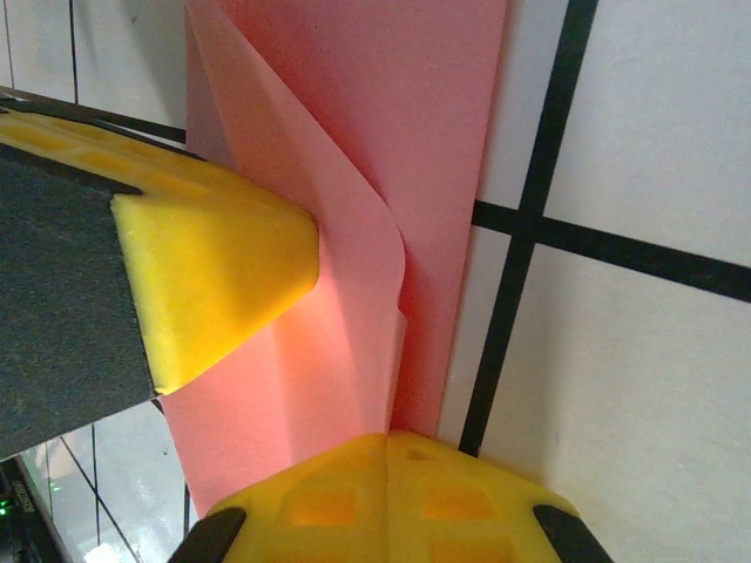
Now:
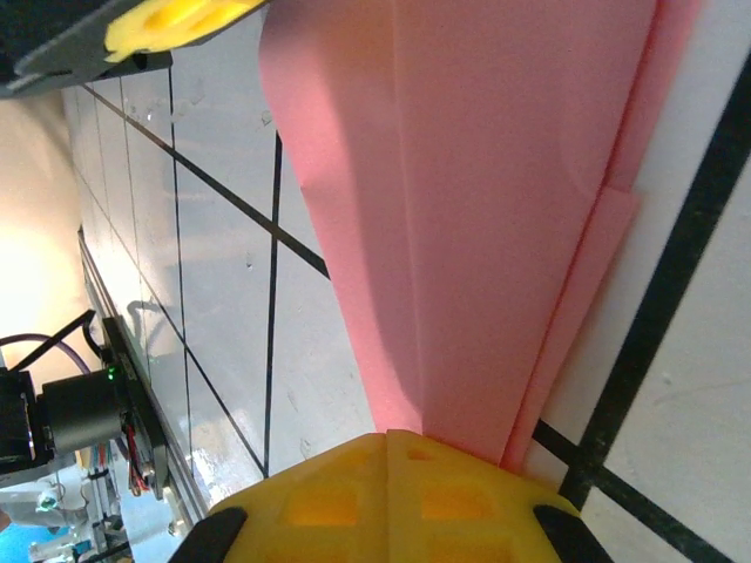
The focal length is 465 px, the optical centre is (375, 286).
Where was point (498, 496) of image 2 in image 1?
on the gripper
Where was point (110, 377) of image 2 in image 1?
[3, 511]
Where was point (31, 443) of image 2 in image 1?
out of view
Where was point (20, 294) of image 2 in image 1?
out of view
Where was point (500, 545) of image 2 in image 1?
on the gripper
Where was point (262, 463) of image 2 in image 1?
out of view
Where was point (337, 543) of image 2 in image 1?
on the gripper
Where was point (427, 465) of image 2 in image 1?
on the gripper
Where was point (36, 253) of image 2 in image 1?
out of view
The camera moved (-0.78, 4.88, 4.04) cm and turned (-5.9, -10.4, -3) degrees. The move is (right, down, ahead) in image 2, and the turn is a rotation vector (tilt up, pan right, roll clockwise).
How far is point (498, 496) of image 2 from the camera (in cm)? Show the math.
Match in image 1: it moves with the camera, so can't triangulate
Depth by eye: about 6.5 cm
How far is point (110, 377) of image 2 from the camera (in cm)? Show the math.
Match in image 1: (3, 511)
Lens distortion: small
With the camera's turn undone = (3, 511) rotated by (5.9, 10.4, 3) degrees = (128, 419)
Shift in y = 419 - 377 = 42 px
Pixels from centre = 419 - 286 = 133 px
Depth = (focal length * move down - pixels from centre * move ahead) / shift = (465 * 4.88 - 133 * 4.04) / 42 = (2269.2 - 537.32) / 42 = 1731.88 / 42 = 41.2 cm
